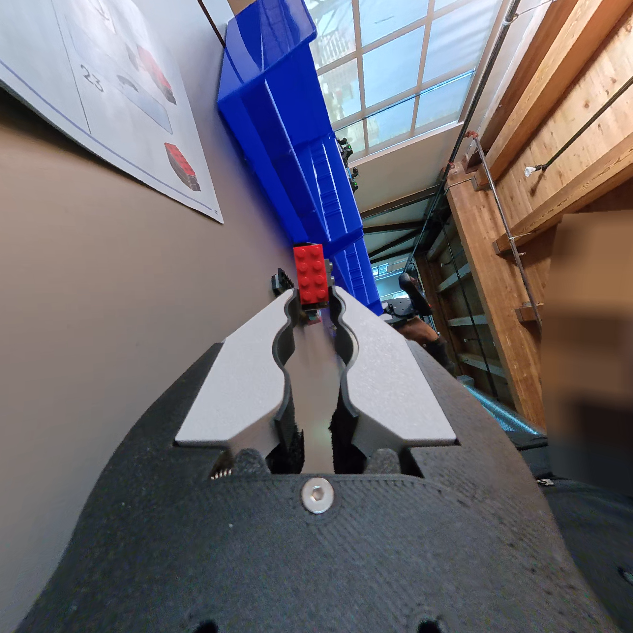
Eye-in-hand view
Seen from the camera, which is farther off, the tan table at (120, 291) or the red studded brick at (311, 278)? The red studded brick
Is distance camera to the open instruction booklet at (113, 103) smaller than 0.3m? (Y/N) Y
Is the point at (348, 36) more than 1m from where the picture was taken? (Y/N) Y
From this vantage point, how far off is the point at (336, 124) in m? Round it. 3.5m
